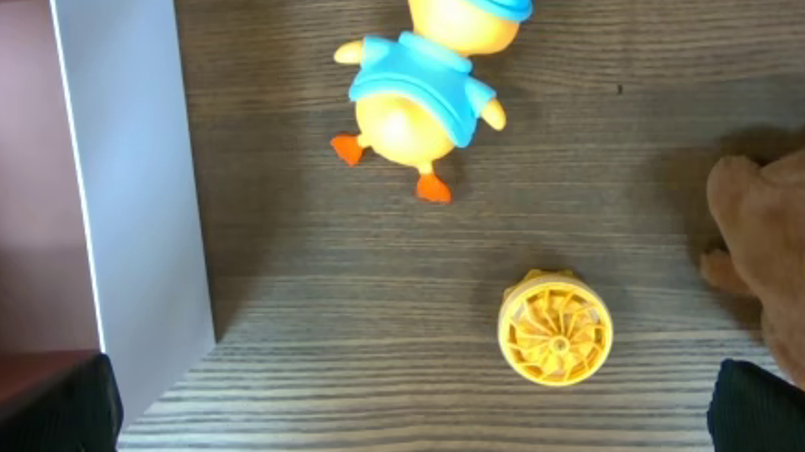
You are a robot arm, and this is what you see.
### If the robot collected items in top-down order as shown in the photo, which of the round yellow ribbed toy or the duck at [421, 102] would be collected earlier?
the duck

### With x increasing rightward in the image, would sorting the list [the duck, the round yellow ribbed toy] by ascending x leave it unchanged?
yes

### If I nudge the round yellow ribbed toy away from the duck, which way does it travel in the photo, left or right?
right

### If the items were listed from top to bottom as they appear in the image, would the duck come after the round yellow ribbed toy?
no

